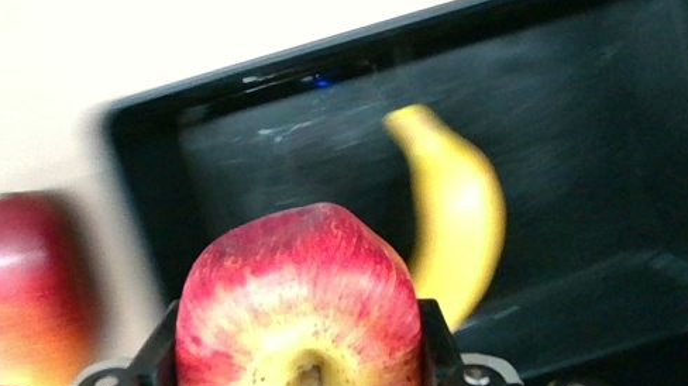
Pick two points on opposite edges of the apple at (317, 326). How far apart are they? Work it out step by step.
True size ≈ 5.9 cm
Edge pixels: (176, 326), (419, 326)
Size in pixels = 419 - 176 = 243 px
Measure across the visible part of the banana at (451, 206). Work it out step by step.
True size ≈ 11.0 cm
Edge pixels: (435, 113), (470, 310)
Size in pixels = √((470 - 435)² + (310 - 113)²) = 200 px
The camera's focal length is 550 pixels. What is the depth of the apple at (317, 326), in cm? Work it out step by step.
Distance = focal length · true size / size in pixels = 550 · 5.9 / 243 = 13.4 cm
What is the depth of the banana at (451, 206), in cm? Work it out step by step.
Distance = focal length · true size / size in pixels = 550 · 11.0 / 200 = 30.2 cm
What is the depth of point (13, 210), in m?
0.28
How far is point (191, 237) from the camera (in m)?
0.28
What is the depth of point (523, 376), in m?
0.34
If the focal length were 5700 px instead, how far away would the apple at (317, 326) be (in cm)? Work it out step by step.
Distance = focal length · true size / size in pixels = 5700 · 5.9 / 243 = 138.4 cm
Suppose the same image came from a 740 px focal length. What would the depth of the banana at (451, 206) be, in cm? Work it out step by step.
Distance = focal length · true size / size in pixels = 740 · 11.0 / 200 = 40.7 cm
